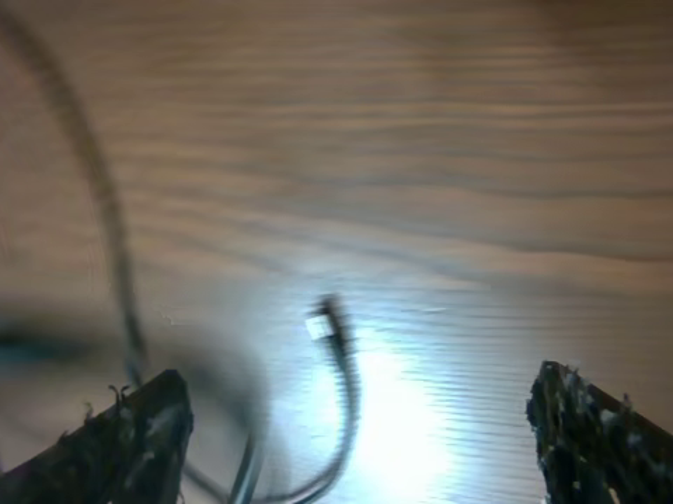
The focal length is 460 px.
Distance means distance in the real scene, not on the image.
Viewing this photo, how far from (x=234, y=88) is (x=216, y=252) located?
0.287ft

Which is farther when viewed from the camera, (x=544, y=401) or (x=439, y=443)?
(x=439, y=443)

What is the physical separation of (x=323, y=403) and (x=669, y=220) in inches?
7.83

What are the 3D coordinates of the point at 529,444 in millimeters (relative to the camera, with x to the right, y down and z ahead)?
(104, 104, 241)

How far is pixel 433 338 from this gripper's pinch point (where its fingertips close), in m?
0.152

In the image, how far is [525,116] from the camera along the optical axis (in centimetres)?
20.3

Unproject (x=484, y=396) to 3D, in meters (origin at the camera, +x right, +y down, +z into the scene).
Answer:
(0.079, 0.077, 0.240)

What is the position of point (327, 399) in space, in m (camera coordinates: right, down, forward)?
(-0.005, 0.085, 0.262)

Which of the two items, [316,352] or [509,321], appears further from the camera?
[316,352]

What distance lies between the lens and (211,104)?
23.4cm

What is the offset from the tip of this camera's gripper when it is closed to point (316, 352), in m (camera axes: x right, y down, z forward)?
(-0.014, 0.022, 0.161)

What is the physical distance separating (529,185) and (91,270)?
249mm

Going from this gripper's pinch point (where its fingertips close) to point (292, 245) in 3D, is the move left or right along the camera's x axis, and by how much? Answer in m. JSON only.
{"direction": "left", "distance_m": 0.026}

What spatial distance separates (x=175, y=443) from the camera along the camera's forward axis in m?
0.091

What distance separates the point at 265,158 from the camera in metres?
0.235

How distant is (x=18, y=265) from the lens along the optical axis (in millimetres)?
287

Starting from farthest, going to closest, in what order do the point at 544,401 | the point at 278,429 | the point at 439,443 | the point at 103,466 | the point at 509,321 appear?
the point at 278,429 → the point at 439,443 → the point at 509,321 → the point at 544,401 → the point at 103,466

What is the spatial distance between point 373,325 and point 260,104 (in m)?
0.129

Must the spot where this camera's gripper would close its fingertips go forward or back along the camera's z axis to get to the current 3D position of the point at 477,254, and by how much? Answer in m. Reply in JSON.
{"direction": "forward", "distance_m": 0.128}

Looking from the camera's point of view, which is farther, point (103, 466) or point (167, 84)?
point (167, 84)

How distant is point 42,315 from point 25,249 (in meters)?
0.043

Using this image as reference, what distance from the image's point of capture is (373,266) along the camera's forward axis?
0.236m

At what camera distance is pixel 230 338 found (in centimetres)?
26.6

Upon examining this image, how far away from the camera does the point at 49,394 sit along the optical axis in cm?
30.8

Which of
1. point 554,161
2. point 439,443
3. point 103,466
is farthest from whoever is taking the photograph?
point 439,443

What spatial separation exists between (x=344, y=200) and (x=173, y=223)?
3.88 inches

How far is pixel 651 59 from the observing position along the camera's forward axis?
0.186 meters
